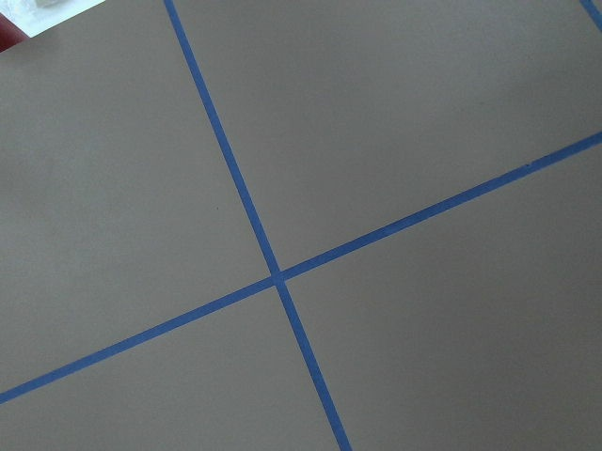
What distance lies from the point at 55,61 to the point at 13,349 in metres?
0.336

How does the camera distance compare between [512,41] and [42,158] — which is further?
[42,158]

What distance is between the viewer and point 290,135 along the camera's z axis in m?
0.462

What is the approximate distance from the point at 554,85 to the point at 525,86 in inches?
1.08

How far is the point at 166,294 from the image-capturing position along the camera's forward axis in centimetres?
44.8

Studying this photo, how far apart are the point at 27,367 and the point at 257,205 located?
29.4cm

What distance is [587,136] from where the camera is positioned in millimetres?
418

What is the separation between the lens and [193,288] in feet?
1.460

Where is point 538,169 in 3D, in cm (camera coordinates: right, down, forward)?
(22.7, -5.6, 41.9)

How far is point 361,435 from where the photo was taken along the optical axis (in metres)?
0.396

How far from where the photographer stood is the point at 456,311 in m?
0.404

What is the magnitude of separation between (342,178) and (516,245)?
176 millimetres

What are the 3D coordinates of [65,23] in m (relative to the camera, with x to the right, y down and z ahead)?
(-0.289, -0.251, 0.533)

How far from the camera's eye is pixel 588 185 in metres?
0.409

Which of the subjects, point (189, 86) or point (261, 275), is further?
point (189, 86)

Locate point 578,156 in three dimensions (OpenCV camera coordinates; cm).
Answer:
(26.4, -6.8, 41.5)

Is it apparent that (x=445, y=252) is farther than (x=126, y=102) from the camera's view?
No

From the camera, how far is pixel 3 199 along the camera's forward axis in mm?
497

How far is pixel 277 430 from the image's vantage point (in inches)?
16.00

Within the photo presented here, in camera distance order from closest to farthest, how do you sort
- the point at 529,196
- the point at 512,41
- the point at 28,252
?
the point at 529,196 → the point at 512,41 → the point at 28,252

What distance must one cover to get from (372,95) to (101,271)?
340mm

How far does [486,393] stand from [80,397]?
0.391 metres

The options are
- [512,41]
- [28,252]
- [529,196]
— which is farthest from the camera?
[28,252]
